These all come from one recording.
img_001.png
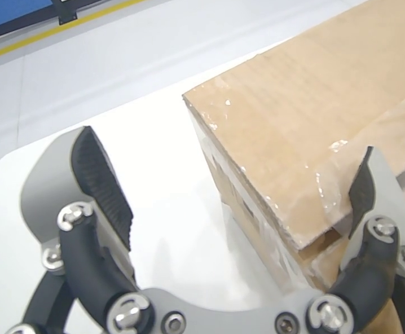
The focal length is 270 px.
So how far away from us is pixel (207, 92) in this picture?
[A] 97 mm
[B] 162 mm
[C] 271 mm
B
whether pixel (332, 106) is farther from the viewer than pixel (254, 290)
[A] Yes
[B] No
B
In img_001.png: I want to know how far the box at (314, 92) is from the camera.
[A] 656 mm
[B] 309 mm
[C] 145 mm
C
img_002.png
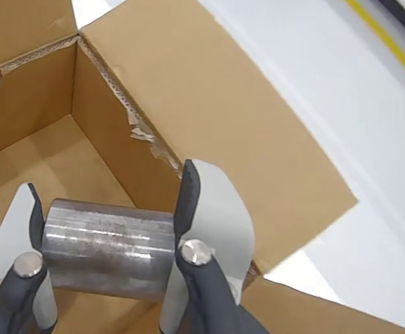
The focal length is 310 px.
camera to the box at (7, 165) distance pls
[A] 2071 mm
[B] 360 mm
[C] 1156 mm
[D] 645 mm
B
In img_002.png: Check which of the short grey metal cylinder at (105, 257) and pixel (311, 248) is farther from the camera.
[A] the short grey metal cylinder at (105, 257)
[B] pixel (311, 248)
B
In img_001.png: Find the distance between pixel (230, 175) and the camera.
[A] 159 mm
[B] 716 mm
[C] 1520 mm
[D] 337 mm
A
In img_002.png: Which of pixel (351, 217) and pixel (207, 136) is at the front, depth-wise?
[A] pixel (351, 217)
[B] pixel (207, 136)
B
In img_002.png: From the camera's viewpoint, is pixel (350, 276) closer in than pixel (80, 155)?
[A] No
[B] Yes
A
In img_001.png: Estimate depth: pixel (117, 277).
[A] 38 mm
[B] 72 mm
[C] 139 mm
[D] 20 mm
B
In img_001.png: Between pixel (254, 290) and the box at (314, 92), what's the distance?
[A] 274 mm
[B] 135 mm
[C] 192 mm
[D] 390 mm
C
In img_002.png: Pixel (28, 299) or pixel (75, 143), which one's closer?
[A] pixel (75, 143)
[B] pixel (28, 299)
B
